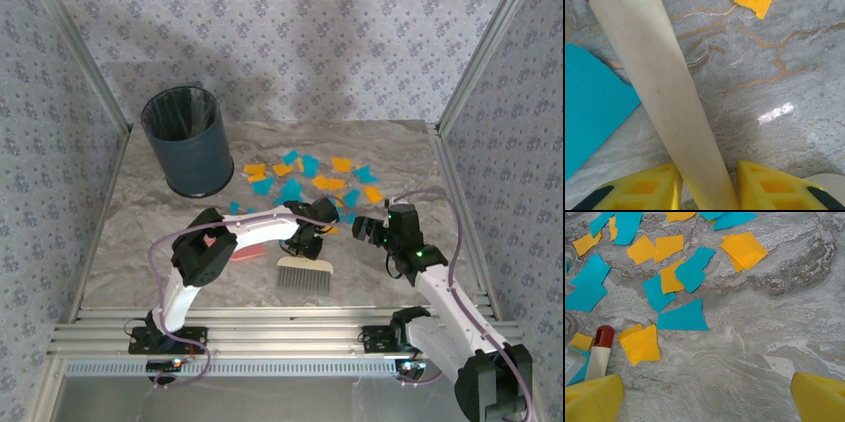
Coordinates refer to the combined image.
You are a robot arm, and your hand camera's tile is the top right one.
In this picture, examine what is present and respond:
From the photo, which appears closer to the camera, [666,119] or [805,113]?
[666,119]

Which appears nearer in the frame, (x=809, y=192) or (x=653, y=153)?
(x=809, y=192)

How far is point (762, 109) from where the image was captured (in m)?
0.087

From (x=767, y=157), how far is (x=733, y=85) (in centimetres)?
4.6

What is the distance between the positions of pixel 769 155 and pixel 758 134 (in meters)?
0.015

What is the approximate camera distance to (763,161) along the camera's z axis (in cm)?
9.6

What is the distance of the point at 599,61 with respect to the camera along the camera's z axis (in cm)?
7.3

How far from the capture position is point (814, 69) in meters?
0.082

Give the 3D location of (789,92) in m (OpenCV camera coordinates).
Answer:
(0.041, -0.006, 0.085)

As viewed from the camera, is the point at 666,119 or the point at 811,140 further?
the point at 811,140

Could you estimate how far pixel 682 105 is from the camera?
0.064 metres

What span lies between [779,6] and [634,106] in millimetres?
80

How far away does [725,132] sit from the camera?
90 mm

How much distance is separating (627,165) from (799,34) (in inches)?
4.25

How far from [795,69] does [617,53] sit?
7.8 cm

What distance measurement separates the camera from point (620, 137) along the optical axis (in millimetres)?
87

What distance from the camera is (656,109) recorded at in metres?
0.064

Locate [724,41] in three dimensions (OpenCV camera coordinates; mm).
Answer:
(8, -29, 76)

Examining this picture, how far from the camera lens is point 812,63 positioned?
0.081m

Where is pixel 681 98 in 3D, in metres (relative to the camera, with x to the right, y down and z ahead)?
(-0.010, -0.002, 0.063)

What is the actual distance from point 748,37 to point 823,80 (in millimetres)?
44
